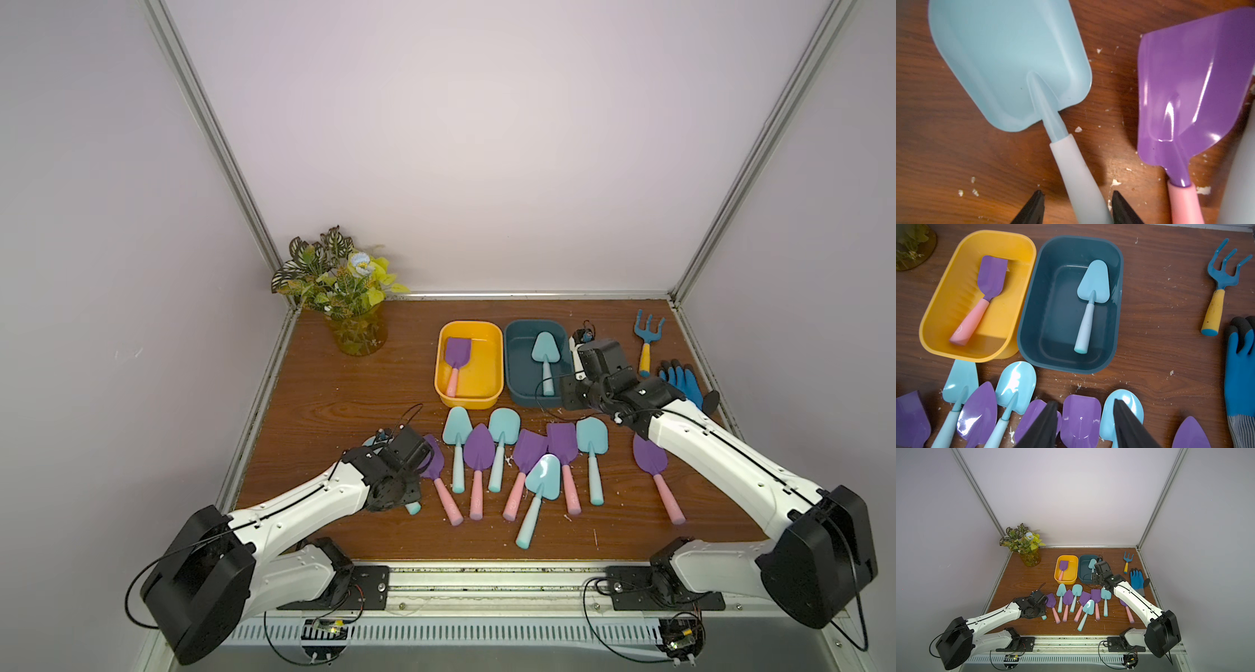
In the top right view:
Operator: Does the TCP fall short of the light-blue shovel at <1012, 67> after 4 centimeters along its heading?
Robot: No.
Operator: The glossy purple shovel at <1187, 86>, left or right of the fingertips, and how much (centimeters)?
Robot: Right: 7.7 centimeters.
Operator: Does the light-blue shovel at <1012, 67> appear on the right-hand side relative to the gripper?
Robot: No.
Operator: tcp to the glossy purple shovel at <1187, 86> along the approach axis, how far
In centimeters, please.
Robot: 2.4 centimeters.
